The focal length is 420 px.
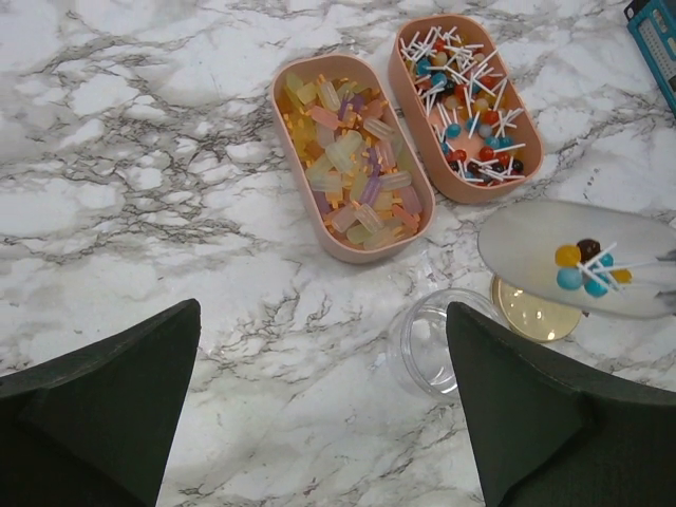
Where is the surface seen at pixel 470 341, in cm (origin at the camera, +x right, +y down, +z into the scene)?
(3.8, 2.5, 12.3)

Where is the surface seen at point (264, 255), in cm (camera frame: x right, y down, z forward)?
(-6.7, -0.3, 36.1)

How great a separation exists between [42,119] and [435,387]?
416mm

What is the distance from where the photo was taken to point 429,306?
365mm

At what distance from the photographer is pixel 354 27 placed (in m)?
0.444

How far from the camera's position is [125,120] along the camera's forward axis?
0.378m

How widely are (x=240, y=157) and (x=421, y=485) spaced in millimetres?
321

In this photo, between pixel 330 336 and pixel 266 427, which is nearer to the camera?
pixel 266 427

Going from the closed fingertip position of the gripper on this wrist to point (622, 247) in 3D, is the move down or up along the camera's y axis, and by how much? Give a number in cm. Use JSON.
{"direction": "up", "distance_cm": 2.5}

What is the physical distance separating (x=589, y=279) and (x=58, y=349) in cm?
37.6

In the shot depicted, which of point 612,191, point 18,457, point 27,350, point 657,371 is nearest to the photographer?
point 18,457

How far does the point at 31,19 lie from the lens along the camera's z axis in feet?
1.292

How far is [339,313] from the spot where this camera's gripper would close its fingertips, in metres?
0.208

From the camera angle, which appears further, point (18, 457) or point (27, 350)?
point (27, 350)

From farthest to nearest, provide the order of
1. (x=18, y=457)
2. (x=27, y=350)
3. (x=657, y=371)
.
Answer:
(x=657, y=371), (x=27, y=350), (x=18, y=457)

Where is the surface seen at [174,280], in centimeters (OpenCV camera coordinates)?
(-13.9, 1.8, 34.4)

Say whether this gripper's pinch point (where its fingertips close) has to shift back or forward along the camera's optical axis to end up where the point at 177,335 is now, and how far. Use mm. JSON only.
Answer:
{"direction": "back", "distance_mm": 21}

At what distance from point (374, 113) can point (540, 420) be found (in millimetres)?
339

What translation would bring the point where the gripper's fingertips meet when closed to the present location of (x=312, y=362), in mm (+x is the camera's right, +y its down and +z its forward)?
(-17, 67, 192)

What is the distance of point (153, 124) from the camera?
381 millimetres

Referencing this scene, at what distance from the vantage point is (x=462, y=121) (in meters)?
0.419

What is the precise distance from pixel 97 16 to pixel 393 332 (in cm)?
41.9

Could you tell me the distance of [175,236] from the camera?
35.5 cm

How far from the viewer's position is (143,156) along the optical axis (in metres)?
0.371

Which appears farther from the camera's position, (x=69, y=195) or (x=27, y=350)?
(x=69, y=195)

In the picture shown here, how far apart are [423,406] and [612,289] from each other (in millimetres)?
175

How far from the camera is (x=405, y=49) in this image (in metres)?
0.406
